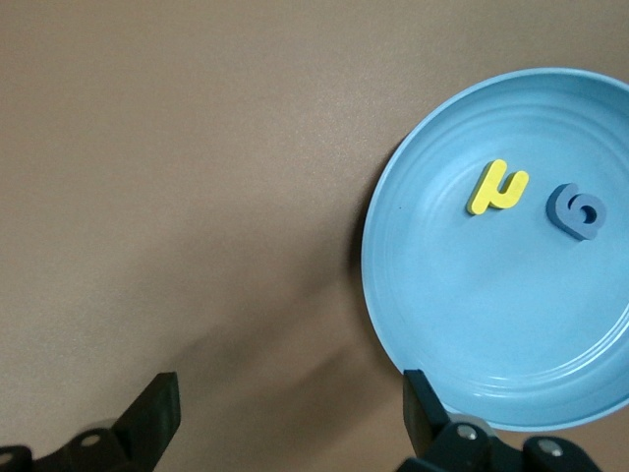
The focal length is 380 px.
the blue letter at (575, 211) left-right relation to gripper	right
Image vertical correction to aim the jaws at the yellow letter at (493, 189)	up
the yellow letter at (493, 189) offset left or right of the jaws	4.3 inches right
the yellow letter at (493, 189) depth (from camera)	8.3 inches
